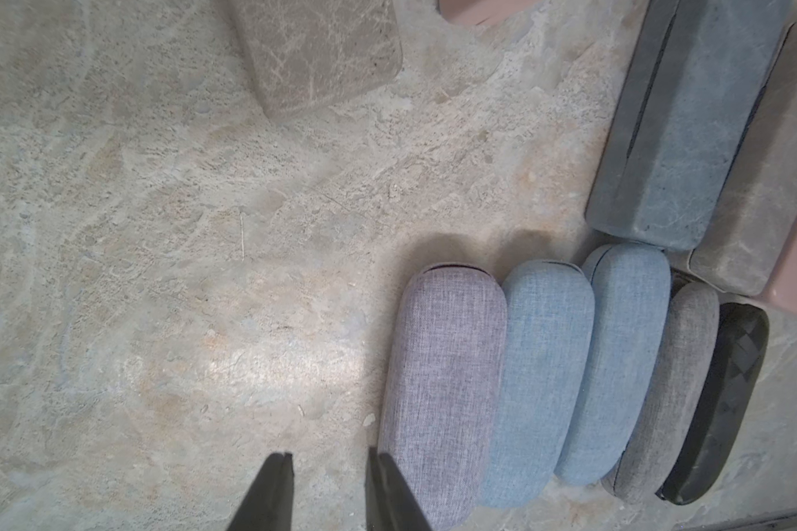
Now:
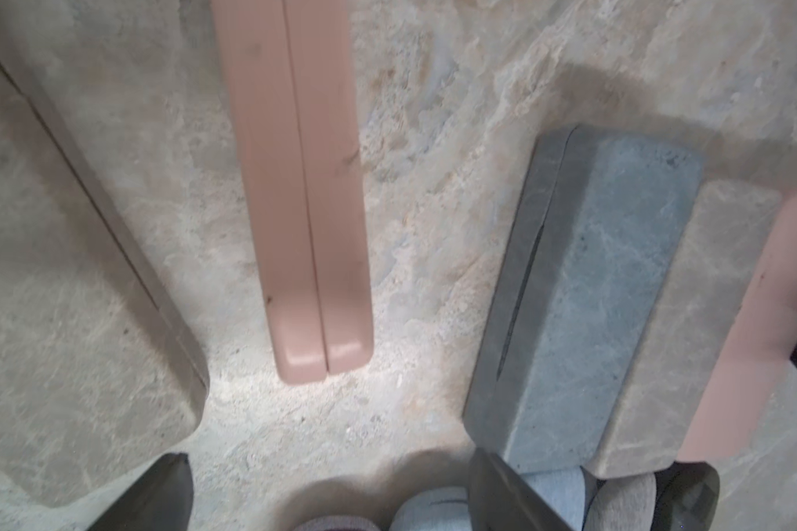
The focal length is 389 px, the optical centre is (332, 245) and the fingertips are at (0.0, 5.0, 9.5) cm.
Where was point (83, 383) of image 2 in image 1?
out of view
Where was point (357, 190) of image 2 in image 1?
out of view
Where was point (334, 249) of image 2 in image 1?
out of view
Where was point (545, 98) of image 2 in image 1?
out of view
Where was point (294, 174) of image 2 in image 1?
out of view
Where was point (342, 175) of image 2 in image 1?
out of view
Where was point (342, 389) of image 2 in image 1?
[474, 140]
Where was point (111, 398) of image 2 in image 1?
[347, 10]
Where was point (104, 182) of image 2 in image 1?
out of view
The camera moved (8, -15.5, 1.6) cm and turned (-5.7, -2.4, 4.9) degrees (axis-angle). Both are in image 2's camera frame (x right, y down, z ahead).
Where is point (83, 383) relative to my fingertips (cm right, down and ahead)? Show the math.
In image 1: out of view, so can't triangulate
Depth by eye: about 12.9 cm
Right of the camera: about -8.2 cm
Down from the camera: about 4.2 cm
From the fingertips = (right, down, depth) - fingertips = (-8.2, 4.2, 12.9) - (0.0, 5.0, 9.5) = (-8.2, -0.8, 3.4) cm
Between the fingers? no
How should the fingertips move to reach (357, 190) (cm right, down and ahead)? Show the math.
In image 1: out of view, so can't triangulate
Depth by eye: about 9.8 cm
Right of the camera = (x - centre x) * depth / focal length = (357 - 332) * 9.8 / 389 = 0.6 cm
Down from the camera = (y - centre y) * depth / focal length = (190 - 245) * 9.8 / 389 = -1.4 cm
From the fingertips = (right, down, depth) - fingertips = (0.6, -1.4, 9.8) - (0.0, 5.0, 9.5) = (0.6, -6.4, 0.3) cm
Between the fingers? no
